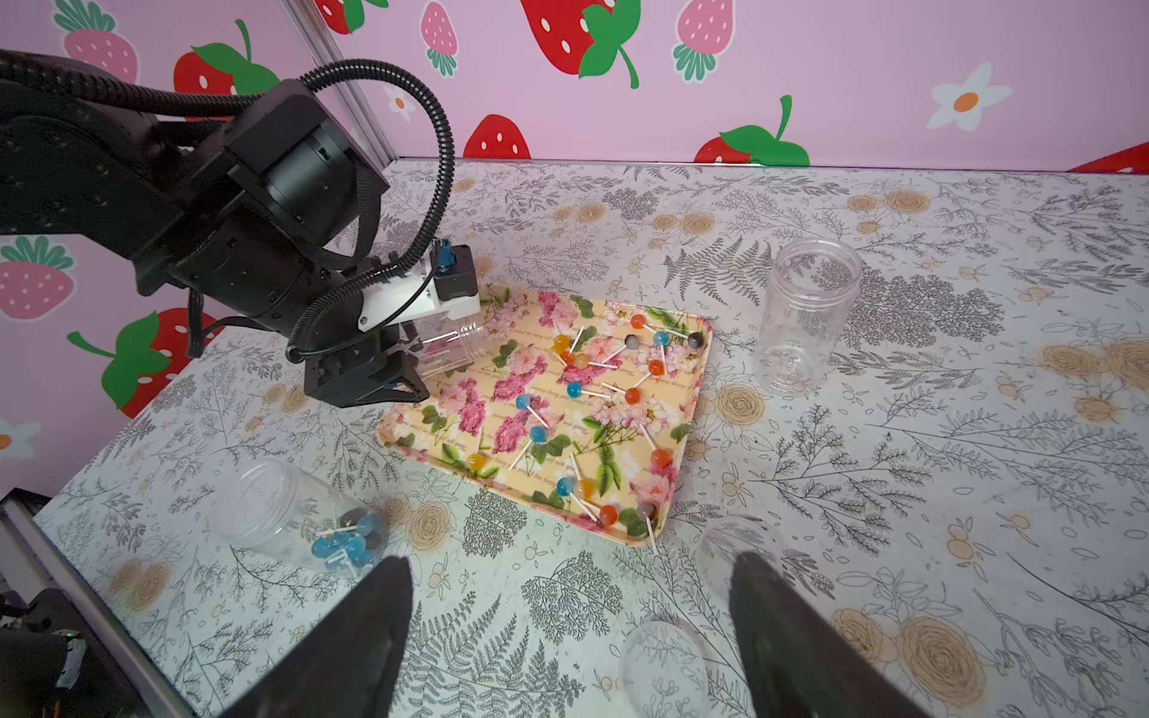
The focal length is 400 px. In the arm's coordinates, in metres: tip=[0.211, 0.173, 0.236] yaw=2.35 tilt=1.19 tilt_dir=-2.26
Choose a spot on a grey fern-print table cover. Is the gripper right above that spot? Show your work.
Grey fern-print table cover: pixel (939, 487)
Where the gripper would land: (648, 672)
Gap right in the picture ≈ 0.214 m
Gap up in the picture ≈ 0.096 m
Picture right, in the arm's axes = (cos(yaw), sin(yaw)) = (cos(2.35), sin(2.35)) = (-0.703, 0.711)
Picture up, in the arm's axes = (-sin(yaw), cos(yaw)) = (-0.711, -0.703)
Move = gap right × picture right + gap up × picture up = 0.214 × (-0.703, 0.711) + 0.096 × (-0.711, -0.703) = (-0.219, 0.085) m
New position = tip + move = (0.211, 0.173) + (-0.219, 0.085) = (-0.008, 0.258) m
Distance to move = √((-0.219)² + 0.085²) = 0.235 m
Lined up (within 0.02 m)? 0.235 ≥ 0.02, so no
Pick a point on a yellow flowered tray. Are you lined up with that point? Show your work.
Yellow flowered tray: pixel (468, 420)
Where the gripper would land: (648, 672)
Gap right in the picture ≈ -0.155 m
Gap up in the picture ≈ 0.190 m
Picture right, in the arm's axes = (cos(yaw), sin(yaw)) = (cos(2.35), sin(2.35)) = (-0.703, 0.711)
Picture up, in the arm's axes = (-sin(yaw), cos(yaw)) = (-0.711, -0.703)
Move = gap right × picture right + gap up × picture up = -0.155 × (-0.703, 0.711) + 0.190 × (-0.711, -0.703) = (-0.026, -0.244) m
New position = tip + move = (0.211, 0.173) + (-0.026, -0.244) = (0.185, -0.071) m
Distance to move = √((-0.026)² + (-0.244)²) = 0.245 m
Lined up (within 0.02 m)? 0.245 ≥ 0.02, so no
